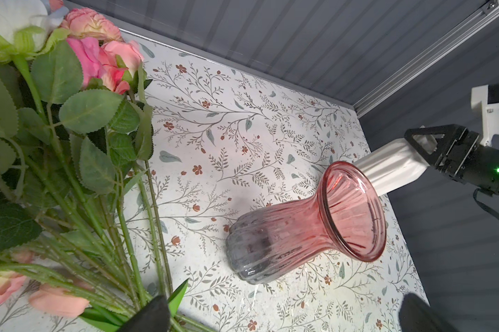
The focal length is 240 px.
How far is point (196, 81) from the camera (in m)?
0.45
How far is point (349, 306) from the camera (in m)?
0.47
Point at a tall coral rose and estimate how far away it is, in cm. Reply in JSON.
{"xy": [85, 22], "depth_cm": 30.3}
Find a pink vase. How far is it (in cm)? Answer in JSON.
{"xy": [278, 236], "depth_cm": 28.0}
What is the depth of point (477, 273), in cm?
62.6
